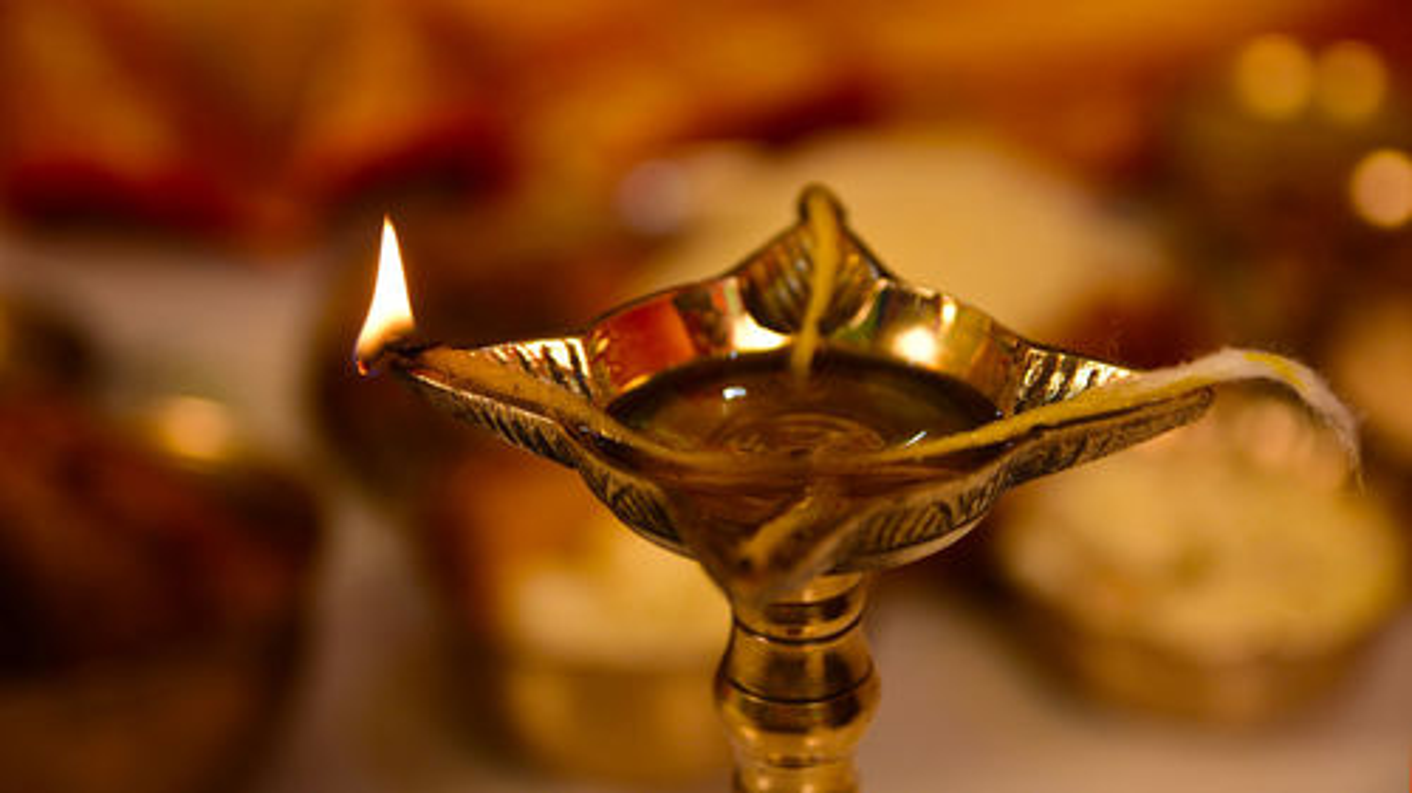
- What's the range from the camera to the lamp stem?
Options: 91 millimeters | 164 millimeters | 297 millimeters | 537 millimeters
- 297 millimeters
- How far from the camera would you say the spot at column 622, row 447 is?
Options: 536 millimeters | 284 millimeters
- 284 millimeters
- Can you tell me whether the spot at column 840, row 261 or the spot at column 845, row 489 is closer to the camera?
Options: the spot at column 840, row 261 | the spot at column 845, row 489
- the spot at column 845, row 489
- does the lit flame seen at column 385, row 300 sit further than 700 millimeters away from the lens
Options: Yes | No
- No
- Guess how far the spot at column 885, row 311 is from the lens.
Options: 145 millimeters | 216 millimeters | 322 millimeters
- 322 millimeters
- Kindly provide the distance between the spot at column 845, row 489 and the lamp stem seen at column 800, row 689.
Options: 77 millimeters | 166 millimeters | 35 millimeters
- 35 millimeters
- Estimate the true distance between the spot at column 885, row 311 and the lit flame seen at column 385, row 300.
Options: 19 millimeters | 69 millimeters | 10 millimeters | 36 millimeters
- 69 millimeters
